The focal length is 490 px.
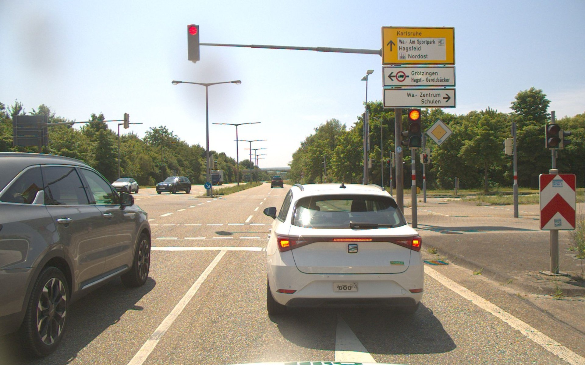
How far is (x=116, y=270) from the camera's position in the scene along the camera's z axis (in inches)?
233

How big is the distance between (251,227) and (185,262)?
677 cm

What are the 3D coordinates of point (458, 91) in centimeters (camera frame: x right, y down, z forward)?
(567, -296, 1727)

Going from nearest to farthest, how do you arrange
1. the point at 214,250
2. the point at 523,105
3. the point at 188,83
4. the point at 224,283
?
1. the point at 224,283
2. the point at 214,250
3. the point at 188,83
4. the point at 523,105

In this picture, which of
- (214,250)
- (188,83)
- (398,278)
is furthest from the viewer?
(188,83)

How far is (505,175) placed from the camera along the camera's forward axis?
5715 cm

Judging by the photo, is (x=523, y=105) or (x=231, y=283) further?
(x=523, y=105)

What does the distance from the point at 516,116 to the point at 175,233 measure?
5095 cm

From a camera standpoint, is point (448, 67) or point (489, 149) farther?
point (489, 149)

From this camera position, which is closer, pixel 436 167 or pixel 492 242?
pixel 492 242

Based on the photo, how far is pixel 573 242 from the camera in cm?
1046

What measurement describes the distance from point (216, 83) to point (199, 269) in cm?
3350

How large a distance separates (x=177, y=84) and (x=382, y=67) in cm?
2682

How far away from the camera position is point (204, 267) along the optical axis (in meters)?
8.44

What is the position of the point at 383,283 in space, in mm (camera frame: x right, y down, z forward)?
(824, 953, 4701)

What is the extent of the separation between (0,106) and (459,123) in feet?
197

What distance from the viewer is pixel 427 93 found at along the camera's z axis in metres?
17.1

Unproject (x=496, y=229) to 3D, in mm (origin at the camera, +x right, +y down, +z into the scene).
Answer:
(5682, 1369, 14044)

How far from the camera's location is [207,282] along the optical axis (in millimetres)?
7249

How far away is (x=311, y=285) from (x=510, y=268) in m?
4.23

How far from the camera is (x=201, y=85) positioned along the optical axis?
1589 inches

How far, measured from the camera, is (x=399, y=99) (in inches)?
668

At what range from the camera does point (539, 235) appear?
11930 mm
